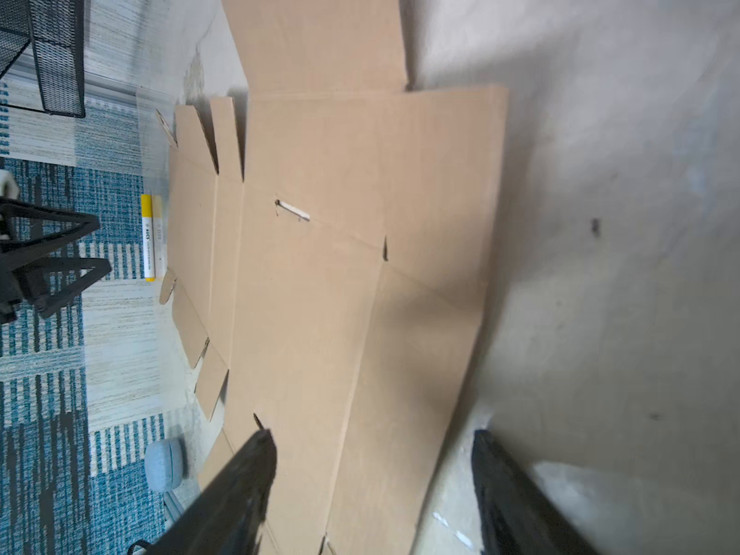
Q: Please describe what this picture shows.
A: A wrist or gripper camera view shows dark gripper fingers over a piece of brown cardboard on a pale grey surface, with a blue and white patterned textile, a yellow and white marker-like object and a black mesh container toward the left.
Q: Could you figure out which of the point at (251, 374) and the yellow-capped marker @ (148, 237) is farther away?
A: yellow-capped marker @ (148, 237)
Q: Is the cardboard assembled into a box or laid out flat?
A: Laid out flat
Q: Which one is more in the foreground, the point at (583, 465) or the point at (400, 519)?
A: point at (583, 465)
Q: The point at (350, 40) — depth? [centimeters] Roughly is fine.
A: 12
